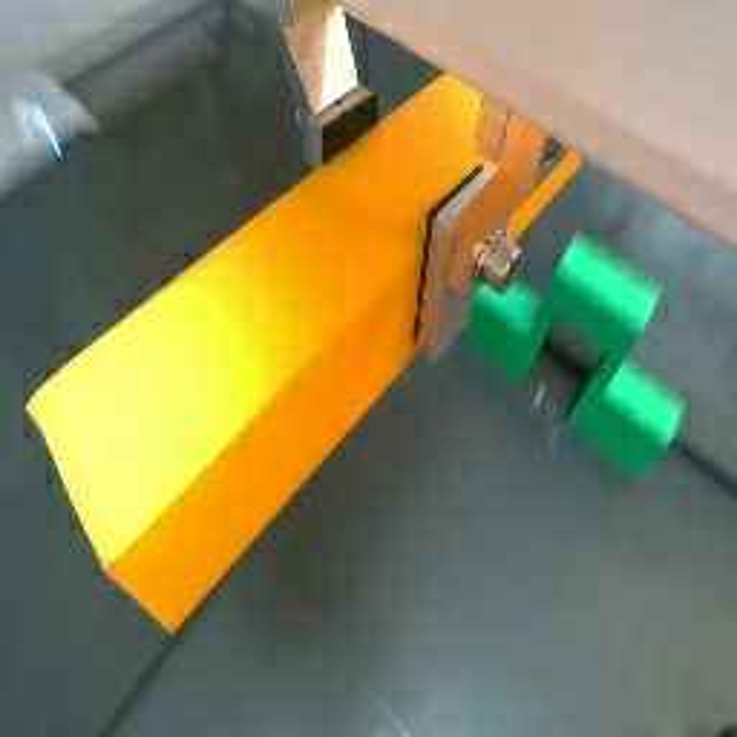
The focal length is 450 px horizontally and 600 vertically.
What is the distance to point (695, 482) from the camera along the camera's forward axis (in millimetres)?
353

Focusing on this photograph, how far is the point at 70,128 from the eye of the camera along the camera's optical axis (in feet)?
1.660

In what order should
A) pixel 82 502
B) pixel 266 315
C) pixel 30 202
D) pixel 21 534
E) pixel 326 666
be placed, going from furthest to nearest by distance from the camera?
pixel 30 202, pixel 21 534, pixel 326 666, pixel 266 315, pixel 82 502

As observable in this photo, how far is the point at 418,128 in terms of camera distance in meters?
0.152

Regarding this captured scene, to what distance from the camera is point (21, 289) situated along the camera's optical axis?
16.19 inches

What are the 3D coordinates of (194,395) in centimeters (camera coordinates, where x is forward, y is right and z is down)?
(10.3, -3.8, 0.4)

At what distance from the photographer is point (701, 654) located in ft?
0.978

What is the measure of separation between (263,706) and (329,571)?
7.4 centimetres

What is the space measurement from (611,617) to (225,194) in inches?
17.55

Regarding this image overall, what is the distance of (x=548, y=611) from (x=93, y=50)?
710 millimetres

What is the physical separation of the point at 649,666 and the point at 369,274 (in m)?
0.304

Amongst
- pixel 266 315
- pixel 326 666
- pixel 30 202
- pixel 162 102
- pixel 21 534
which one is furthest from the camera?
pixel 162 102

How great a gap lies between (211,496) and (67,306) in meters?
0.386

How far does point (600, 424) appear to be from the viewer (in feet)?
1.131

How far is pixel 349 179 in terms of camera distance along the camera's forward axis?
139 mm

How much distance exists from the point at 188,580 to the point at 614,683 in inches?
11.66

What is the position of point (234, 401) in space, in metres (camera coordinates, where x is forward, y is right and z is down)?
(0.102, -0.028, 0.005)

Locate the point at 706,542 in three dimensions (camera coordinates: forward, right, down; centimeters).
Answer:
(33.2, 25.8, 9.5)

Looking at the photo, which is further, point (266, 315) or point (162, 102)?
point (162, 102)

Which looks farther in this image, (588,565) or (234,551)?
(588,565)

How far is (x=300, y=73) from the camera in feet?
0.431

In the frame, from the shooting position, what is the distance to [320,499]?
0.334 m

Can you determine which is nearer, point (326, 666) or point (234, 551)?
point (234, 551)
